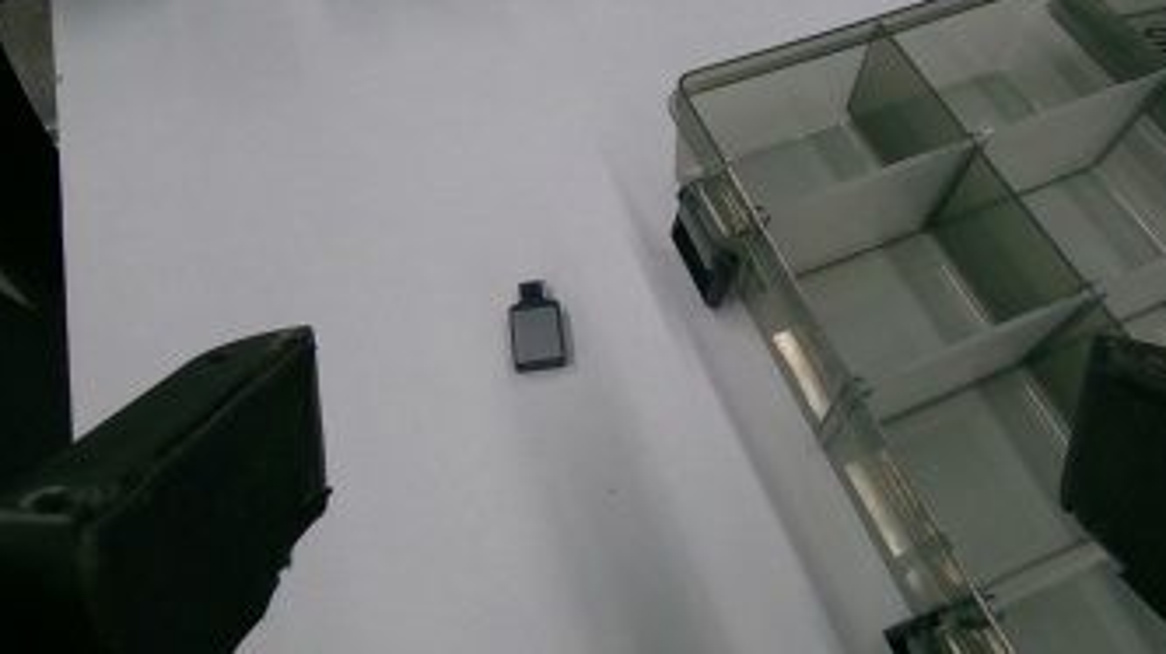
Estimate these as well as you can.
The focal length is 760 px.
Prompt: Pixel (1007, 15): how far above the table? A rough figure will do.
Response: It's 3 cm up.

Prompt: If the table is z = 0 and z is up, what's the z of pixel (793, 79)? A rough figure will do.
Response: It's 3 cm up.

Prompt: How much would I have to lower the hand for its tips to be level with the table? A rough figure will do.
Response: The tips are 10 cm up.

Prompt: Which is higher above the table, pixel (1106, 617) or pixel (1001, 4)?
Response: Pixel (1001, 4) is higher.

